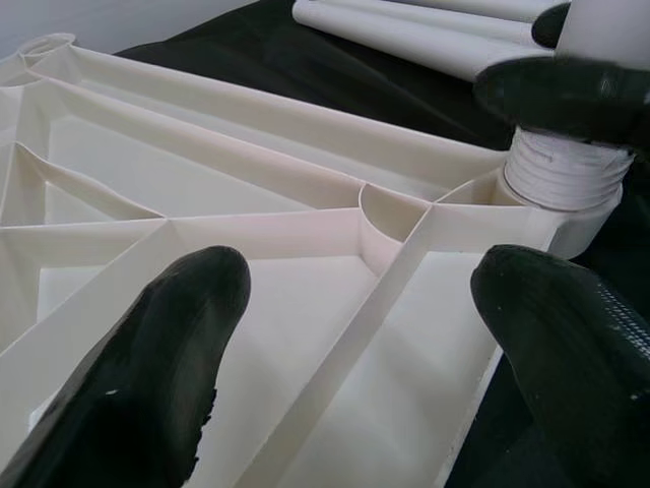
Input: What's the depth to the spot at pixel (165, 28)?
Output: About 18.8 inches.
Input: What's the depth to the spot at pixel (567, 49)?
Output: About 6.2 inches.
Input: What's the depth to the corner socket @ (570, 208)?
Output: About 7.6 inches.
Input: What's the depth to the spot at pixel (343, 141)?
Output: About 11.5 inches.
